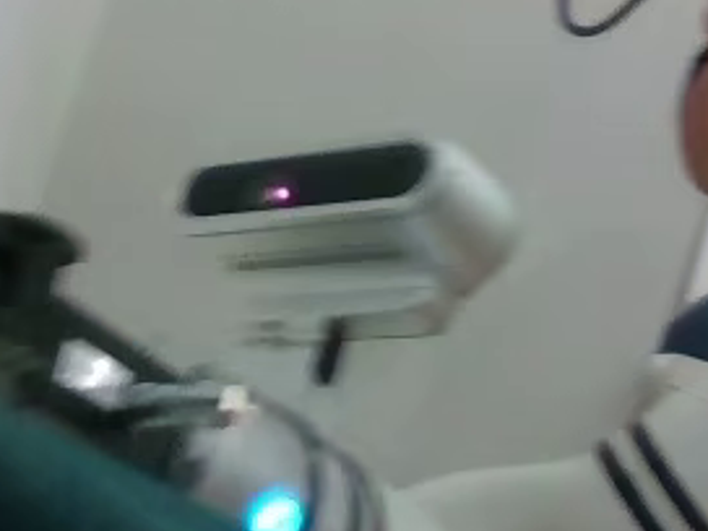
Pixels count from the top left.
The range from the camera to the spot at x=126, y=76 is 1.41 metres.
Along the camera's viewing axis, the spot at x=204, y=35 is 1.44 metres out.
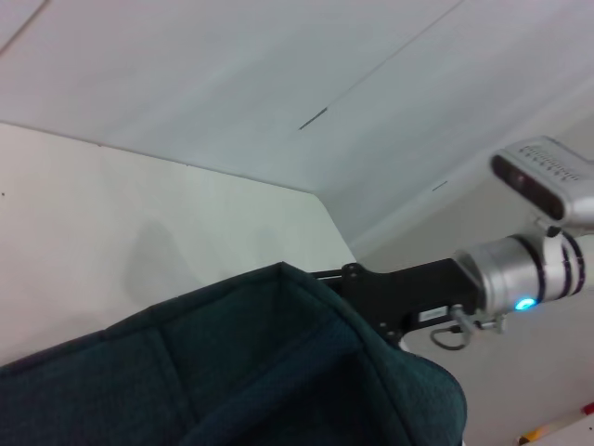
The range from the camera to the spot at x=469, y=157 is 1.15 metres.
Along the camera's viewing axis, the spot at x=352, y=225 is 1.20 metres out.
